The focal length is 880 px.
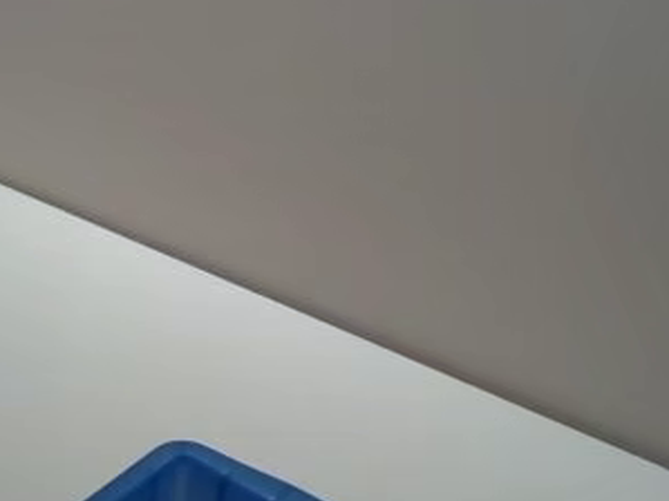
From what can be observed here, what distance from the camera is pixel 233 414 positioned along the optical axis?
49.8 cm

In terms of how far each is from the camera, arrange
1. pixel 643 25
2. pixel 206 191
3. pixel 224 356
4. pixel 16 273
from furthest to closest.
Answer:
pixel 206 191
pixel 16 273
pixel 224 356
pixel 643 25

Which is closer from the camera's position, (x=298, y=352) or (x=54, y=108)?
(x=298, y=352)

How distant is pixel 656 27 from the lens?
0.474 m

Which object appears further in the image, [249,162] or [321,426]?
[249,162]

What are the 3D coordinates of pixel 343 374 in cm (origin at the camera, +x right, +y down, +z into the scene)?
(0.5, 7.9, 55.8)

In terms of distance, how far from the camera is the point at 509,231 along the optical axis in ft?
1.778

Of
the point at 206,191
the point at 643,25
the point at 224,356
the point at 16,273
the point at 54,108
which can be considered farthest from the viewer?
the point at 54,108

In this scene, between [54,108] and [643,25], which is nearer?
[643,25]

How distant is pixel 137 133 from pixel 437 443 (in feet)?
1.072

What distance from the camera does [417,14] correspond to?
0.534 meters

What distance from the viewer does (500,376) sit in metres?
0.571

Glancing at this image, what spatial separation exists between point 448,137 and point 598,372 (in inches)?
6.61

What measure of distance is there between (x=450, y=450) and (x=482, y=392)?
74 mm

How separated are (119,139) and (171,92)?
65 mm

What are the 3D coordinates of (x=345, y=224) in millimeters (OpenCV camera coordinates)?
(7, -16, 596)

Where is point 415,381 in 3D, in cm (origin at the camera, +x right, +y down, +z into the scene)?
(5.1, 8.5, 56.5)

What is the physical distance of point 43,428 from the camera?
453mm

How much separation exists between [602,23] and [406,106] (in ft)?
0.400

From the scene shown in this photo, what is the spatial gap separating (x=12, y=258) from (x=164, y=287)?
4.38 inches

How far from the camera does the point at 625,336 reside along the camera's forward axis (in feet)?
1.716

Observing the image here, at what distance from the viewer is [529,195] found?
53.0cm

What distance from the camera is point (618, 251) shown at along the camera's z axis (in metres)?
0.513
